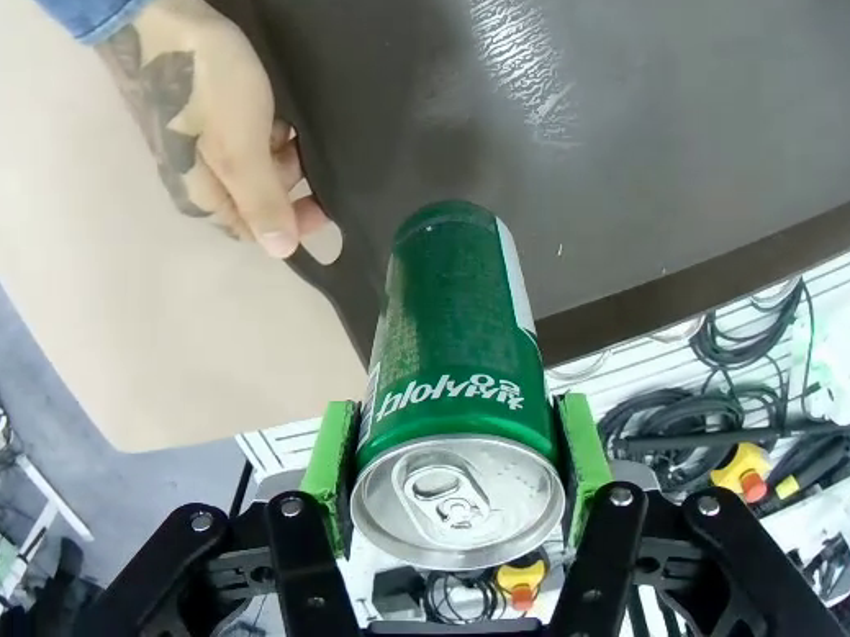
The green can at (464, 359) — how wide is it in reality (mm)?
42
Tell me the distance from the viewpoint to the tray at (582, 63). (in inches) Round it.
11
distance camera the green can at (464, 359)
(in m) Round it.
0.13
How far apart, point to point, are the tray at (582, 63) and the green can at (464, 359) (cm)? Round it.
20
